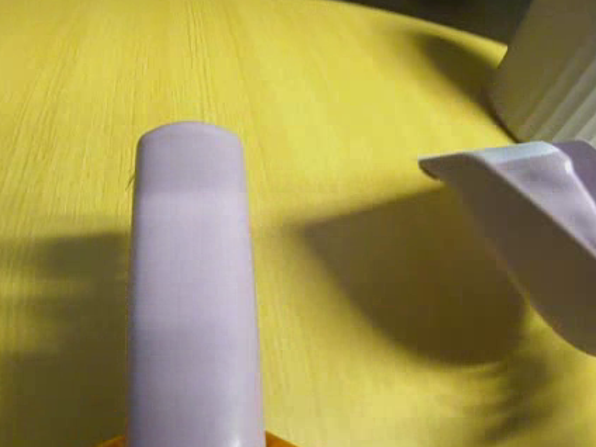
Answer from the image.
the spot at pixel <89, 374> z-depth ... 18.7 cm
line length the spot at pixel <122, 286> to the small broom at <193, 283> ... 12.2 cm
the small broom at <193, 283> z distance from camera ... 12.1 cm
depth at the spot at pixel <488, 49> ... 64.4 cm
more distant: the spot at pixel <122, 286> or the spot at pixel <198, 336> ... The spot at pixel <122, 286>
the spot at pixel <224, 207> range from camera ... 13.5 cm
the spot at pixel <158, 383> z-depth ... 10.4 cm
